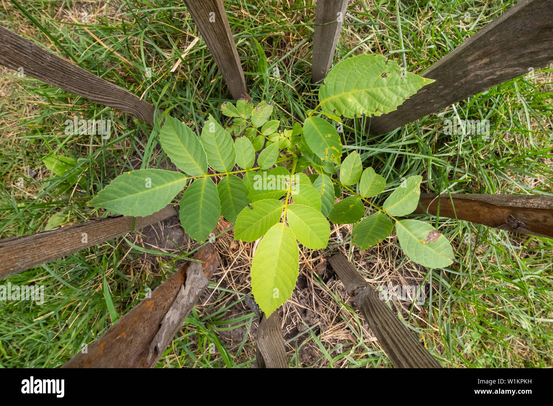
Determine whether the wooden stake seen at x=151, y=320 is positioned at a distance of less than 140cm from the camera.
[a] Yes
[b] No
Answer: [a]
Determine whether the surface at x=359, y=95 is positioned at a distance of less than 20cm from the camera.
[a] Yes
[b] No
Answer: [b]
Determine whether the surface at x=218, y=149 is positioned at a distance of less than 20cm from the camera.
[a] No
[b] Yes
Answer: [a]
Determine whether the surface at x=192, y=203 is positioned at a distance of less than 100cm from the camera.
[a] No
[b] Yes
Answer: [b]
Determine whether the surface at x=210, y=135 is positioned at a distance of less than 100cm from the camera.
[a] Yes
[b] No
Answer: [a]
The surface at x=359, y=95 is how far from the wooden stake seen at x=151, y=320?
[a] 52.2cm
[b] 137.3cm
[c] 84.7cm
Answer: [a]
